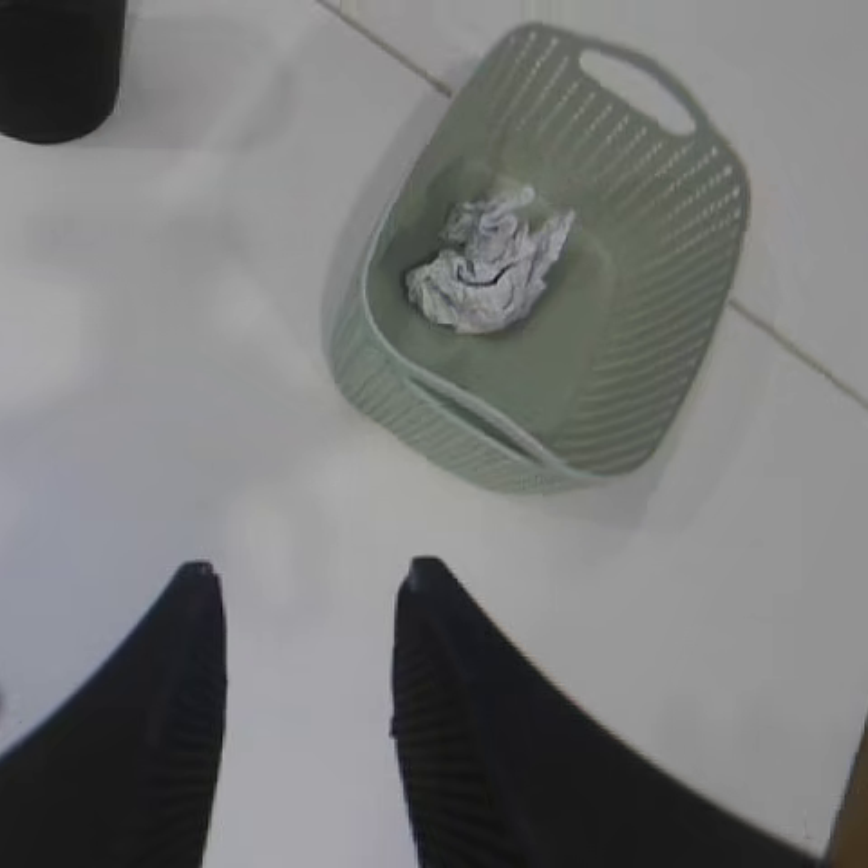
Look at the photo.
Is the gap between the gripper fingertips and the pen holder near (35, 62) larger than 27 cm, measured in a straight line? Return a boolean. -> true
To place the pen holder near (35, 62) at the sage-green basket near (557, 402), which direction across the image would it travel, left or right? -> right
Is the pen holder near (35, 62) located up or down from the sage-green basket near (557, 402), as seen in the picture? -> up
